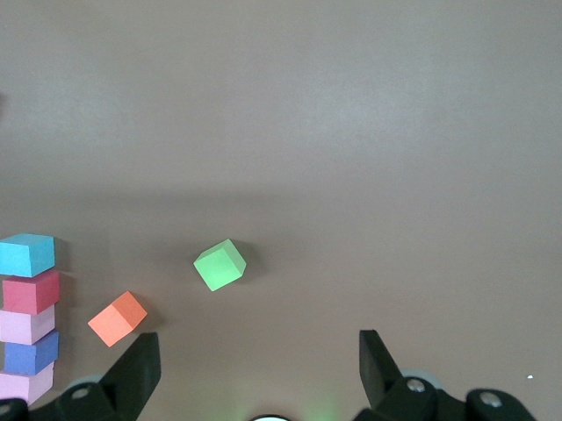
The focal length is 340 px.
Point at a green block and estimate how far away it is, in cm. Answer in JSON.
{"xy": [219, 265], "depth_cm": 56.7}
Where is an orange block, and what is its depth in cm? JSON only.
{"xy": [121, 316], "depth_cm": 59.3}
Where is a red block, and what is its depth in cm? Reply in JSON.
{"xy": [28, 296], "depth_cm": 59.7}
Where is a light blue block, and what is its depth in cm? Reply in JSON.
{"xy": [26, 253], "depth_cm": 58.2}
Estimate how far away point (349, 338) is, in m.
0.650
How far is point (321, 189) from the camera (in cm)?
59.5
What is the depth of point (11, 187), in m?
0.619
